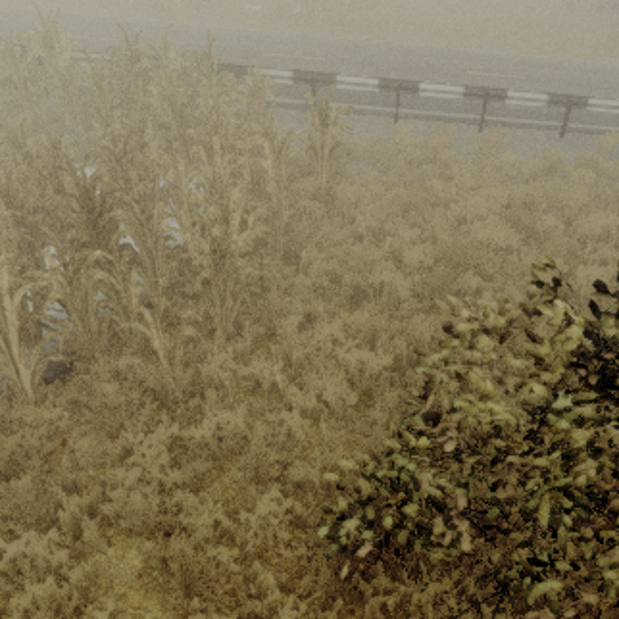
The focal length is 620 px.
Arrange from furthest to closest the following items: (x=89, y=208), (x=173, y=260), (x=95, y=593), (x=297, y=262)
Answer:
(x=297, y=262) → (x=173, y=260) → (x=89, y=208) → (x=95, y=593)

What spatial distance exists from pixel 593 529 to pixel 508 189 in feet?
31.6

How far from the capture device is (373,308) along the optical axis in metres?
8.24

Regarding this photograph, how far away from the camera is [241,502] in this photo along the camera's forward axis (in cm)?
574

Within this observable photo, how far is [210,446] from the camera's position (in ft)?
21.3

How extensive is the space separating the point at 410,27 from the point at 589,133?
36.5 feet

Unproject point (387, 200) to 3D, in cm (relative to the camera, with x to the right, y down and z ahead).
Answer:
(144, -188, 1119)

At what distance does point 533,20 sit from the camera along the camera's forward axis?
88.1ft

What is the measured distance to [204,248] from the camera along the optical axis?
7.61 metres

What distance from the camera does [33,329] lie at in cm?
719

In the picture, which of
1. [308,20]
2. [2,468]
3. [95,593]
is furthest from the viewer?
[308,20]

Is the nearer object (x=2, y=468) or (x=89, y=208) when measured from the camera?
(x=2, y=468)

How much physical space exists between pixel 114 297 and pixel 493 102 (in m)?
12.5

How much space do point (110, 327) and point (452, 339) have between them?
4.97 m

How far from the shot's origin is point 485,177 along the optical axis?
12.1 m

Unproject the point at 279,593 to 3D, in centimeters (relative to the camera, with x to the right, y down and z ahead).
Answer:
(-23, 231, 480)

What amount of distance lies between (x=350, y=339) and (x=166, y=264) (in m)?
2.68

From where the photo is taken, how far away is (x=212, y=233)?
294 inches

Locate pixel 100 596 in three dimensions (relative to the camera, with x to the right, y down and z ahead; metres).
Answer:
(-1.76, 2.46, 5.20)

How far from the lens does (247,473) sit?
20.0 feet

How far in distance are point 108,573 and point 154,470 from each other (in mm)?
950

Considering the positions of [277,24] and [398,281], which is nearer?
[398,281]

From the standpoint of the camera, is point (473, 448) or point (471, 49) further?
point (471, 49)
